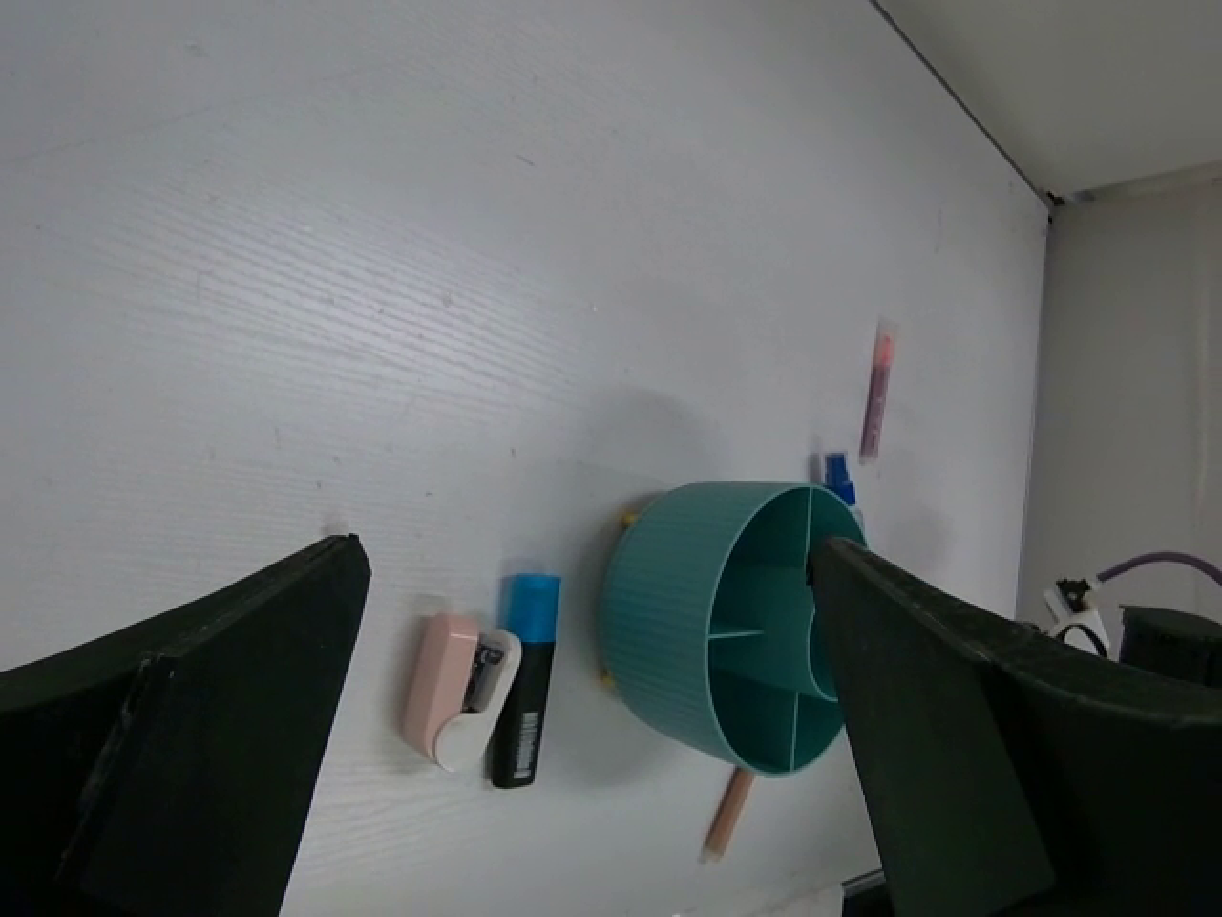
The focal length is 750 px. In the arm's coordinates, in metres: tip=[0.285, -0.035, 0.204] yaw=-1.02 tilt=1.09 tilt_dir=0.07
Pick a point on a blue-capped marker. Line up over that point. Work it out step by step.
Blue-capped marker: pixel (520, 677)
Going straight down, the gripper lands at: (275, 518)
Gap right in the picture ≈ 0.112 m
Gap up in the picture ≈ -0.082 m
Picture right, in the arm's axes = (cos(yaw), sin(yaw)) = (cos(-1.02), sin(-1.02)) = (0.523, -0.852)
Picture up, in the arm's axes = (-sin(yaw), cos(yaw)) = (0.852, 0.523)
Move = gap right × picture right + gap up × picture up = 0.112 × (0.523, -0.852) + (-0.082) × (0.852, 0.523) = (-0.011, -0.138) m
Target = tip + move = (0.285, -0.035) + (-0.011, -0.138) = (0.274, -0.173) m
Distance to move = √((-0.011)² + (-0.138)²) = 0.138 m
Lined up before moving (within 0.02 m)? 0.138 ≥ 0.02, so no
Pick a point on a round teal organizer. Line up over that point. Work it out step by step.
Round teal organizer: pixel (764, 619)
Going straight down, the gripper lands at: (275, 518)
Gap right in the picture ≈ 0.200 m
Gap up in the picture ≈ -0.053 m
Picture right, in the arm's axes = (cos(yaw), sin(yaw)) = (cos(-1.02), sin(-1.02)) = (0.523, -0.852)
Picture up, in the arm's axes = (-sin(yaw), cos(yaw)) = (0.852, 0.523)
Move = gap right × picture right + gap up × picture up = 0.200 × (0.523, -0.852) + (-0.053) × (0.852, 0.523) = (0.059, -0.198) m
Target = tip + move = (0.285, -0.035) + (0.059, -0.198) = (0.344, -0.233) m
Distance to move = √(0.059² + (-0.198)²) = 0.207 m
Lined up before moving (within 0.02 m)? 0.207 ≥ 0.02, so no
